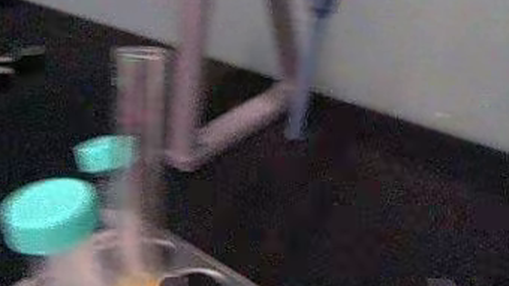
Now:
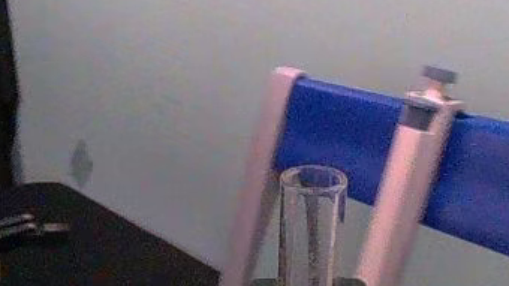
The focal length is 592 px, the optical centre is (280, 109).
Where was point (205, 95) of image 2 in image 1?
out of view
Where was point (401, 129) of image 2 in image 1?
out of view
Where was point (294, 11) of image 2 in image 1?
out of view
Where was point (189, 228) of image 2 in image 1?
[150, 14]
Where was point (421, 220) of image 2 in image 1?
out of view
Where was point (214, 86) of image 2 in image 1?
out of view
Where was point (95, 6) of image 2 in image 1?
out of view
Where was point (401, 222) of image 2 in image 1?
out of view
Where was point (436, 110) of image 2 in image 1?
out of view
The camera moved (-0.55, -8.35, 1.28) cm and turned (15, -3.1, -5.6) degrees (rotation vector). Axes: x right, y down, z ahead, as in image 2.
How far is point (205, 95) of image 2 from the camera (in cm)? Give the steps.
Match in image 1: out of view, so can't triangulate
Estimated depth ≈ 65.9 cm
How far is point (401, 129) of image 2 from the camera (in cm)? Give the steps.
Match in image 1: out of view, so can't triangulate
Estimated depth ≈ 31.9 cm
